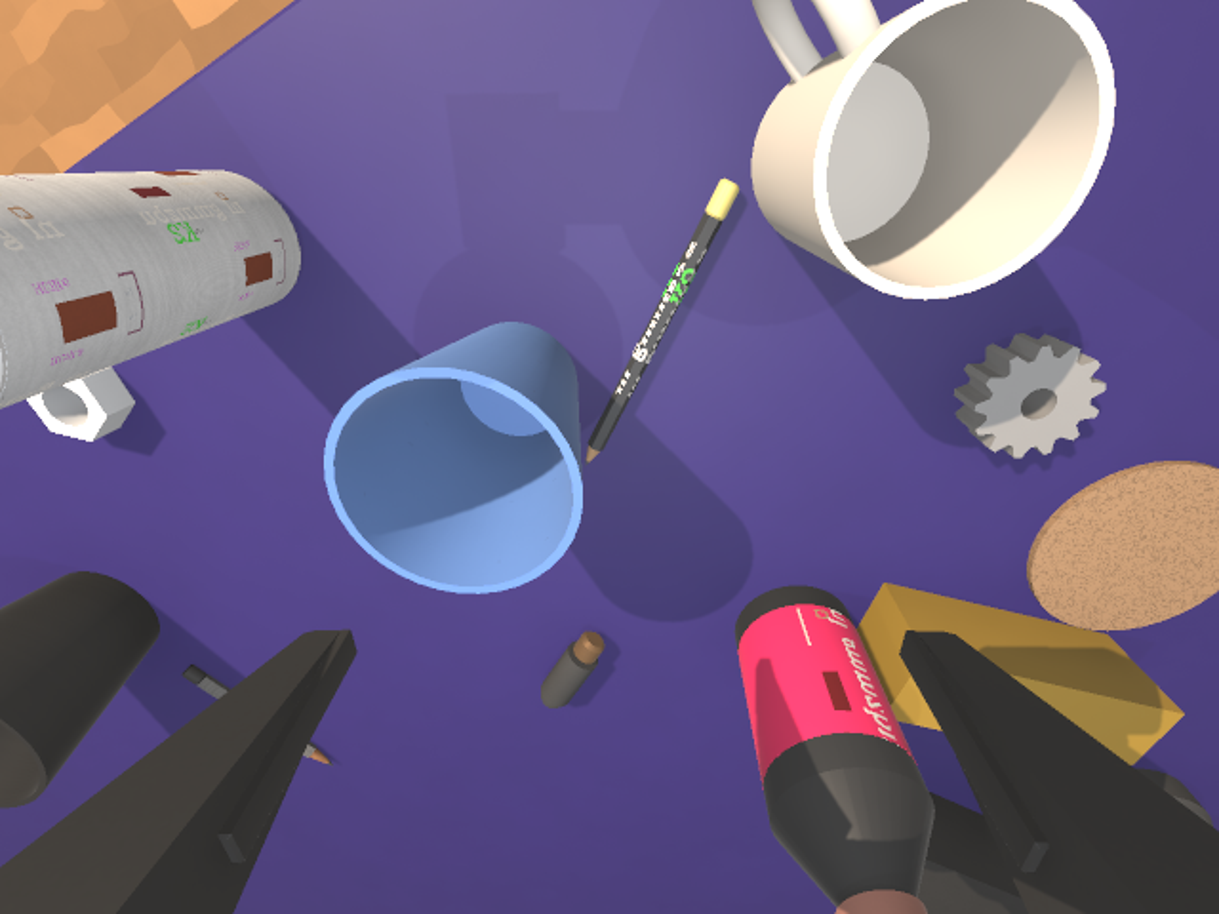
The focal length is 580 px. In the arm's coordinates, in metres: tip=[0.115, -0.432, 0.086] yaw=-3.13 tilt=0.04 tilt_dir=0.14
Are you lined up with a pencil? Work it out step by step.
Pencil: at (663, 313)
Going straight down, the gripper lands at: (638, 345)
Gap right in the picture: about 0.010 m
Gap up in the picture: about 0.014 m
Picture right, in the arm's axes = (cos(yaw), sin(yaw)) = (cos(-3.13), sin(-3.13)) = (-1.000, -0.012)
Picture up, in the arm's axes = (-sin(yaw), cos(yaw)) = (0.012, -1.000)
Move = gap right * picture right + gap up * picture up = 0.010 * (-1.000, -0.012) + 0.014 * (0.012, -1.000) = (-0.010, -0.014) m
Target = tip + move = (0.115, -0.432) + (-0.010, -0.014) = (0.105, -0.446) m
Length of the move = sqrt((-0.010)^2 + (-0.014)^2) = 0.017 m
Lined up (within 0.02 m)? 0.017 < 0.02, so yes
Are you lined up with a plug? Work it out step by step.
Plug: at (572, 671)
Going straight down, the gripper lands at: (638, 345)
Gap right in the picture: about -0.035 m
Gap up in the picture: about -0.180 m
Picture right, in the arm's axes = (cos(yaw), sin(yaw)) = (cos(-3.13), sin(-3.13)) = (-1.000, -0.012)
Picture up, in the arm's axes = (-sin(yaw), cos(yaw)) = (0.012, -1.000)
Move = gap right * picture right + gap up * picture up = -0.035 * (-1.000, -0.012) + (-0.180) * (0.012, -1.000) = (0.033, 0.180) m
Target = tip + move = (0.115, -0.432) + (0.033, 0.180) = (0.148, -0.252) m
Length of the move = sqrt(0.033^2 + 0.180^2) = 0.183 m
Lined up (within 0.02 m)? 0.183 >= 0.02, so no
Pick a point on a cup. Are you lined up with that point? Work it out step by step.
Cup: at (463, 461)
Going straight down, the gripper lands at: (638, 345)
Gap right in the picture: about -0.072 m
Gap up in the picture: about -0.041 m
Picture right, in the arm's axes = (cos(yaw), sin(yaw)) = (cos(-3.13), sin(-3.13)) = (-1.000, -0.012)
Picture up, in the arm's axes = (-sin(yaw), cos(yaw)) = (0.012, -1.000)
Move = gap right * picture right + gap up * picture up = -0.072 * (-1.000, -0.012) + (-0.041) * (0.012, -1.000) = (0.072, 0.042) m
Target = tip + move = (0.115, -0.432) + (0.072, 0.042) = (0.187, -0.390) m
Length of the move = sqrt(0.072^2 + 0.042^2) = 0.083 m
Lined up (within 0.02 m)? 0.083 >= 0.02, so no
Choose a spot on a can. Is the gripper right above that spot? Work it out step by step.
Can: at (128, 267)
Going straight down, the gripper lands at: (638, 345)
Gap right in the picture: about -0.139 m
Gap up in the picture: about 0.047 m
Picture right, in the arm's axes = (cos(yaw), sin(yaw)) = (cos(-3.13), sin(-3.13)) = (-1.000, -0.012)
Picture up, in the arm's axes = (-sin(yaw), cos(yaw)) = (0.012, -1.000)
Move = gap right * picture right + gap up * picture up = -0.139 * (-1.000, -0.012) + 0.047 * (0.012, -1.000) = (0.140, -0.045) m
Target = tip + move = (0.115, -0.432) + (0.140, -0.045) = (0.255, -0.477) m
Length of the move = sqrt(0.140^2 + (-0.045)^2) = 0.147 m
Lined up (within 0.02 m)? 0.147 >= 0.02, so no
